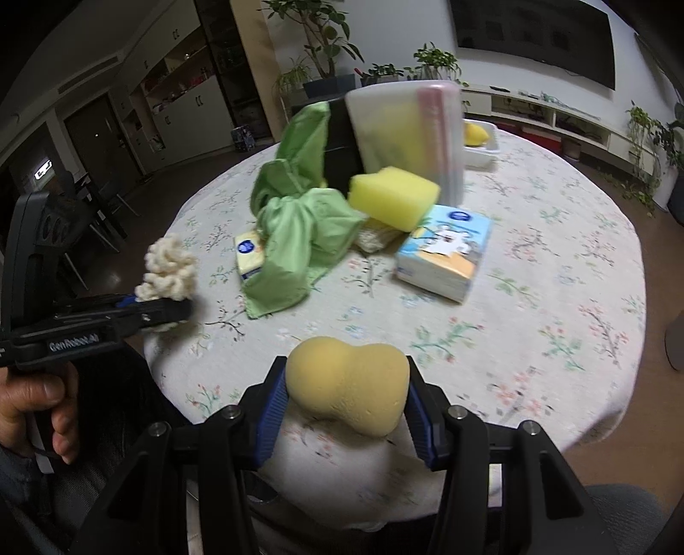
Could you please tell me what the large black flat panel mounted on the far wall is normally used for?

It is a television, normally used for watching programmes and films.

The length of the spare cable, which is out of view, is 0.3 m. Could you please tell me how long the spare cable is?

The spare cable is 0.3 m long.

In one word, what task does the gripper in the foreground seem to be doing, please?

Grasping

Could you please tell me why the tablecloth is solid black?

It's actually white with a floral pattern.

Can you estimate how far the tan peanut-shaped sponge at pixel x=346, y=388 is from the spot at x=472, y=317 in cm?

10.9

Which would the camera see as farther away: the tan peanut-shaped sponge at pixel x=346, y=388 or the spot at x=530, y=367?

spot at x=530, y=367

